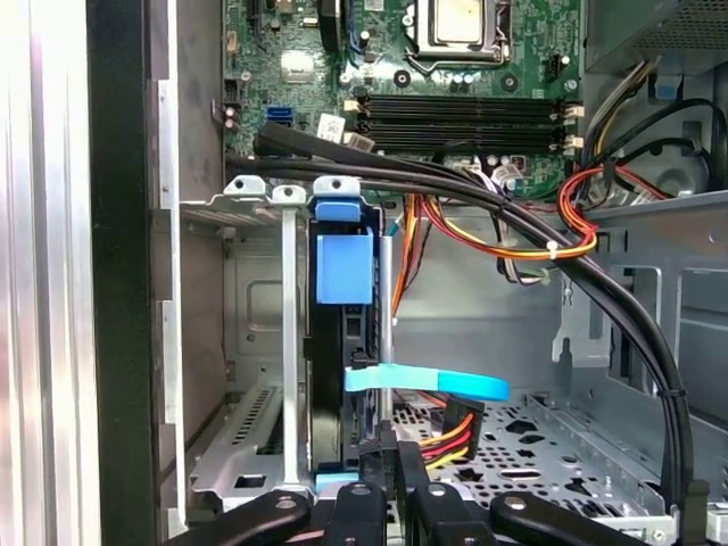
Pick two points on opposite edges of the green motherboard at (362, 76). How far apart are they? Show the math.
Physical size ≈ 24.5 cm
Edges: (225, 76), (578, 76)
Size in pixels = 578 - 225 = 353 px
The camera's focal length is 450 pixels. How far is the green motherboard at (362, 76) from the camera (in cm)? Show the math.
Depth = focal length × physical size / size in pixels = 450 × 24.5 / 353 = 31.2 cm
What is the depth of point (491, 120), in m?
0.307
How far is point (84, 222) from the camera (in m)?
0.318
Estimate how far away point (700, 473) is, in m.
0.208
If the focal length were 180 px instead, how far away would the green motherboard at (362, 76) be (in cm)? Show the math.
Depth = focal length × physical size / size in pixels = 180 × 24.5 / 353 = 12.5 cm
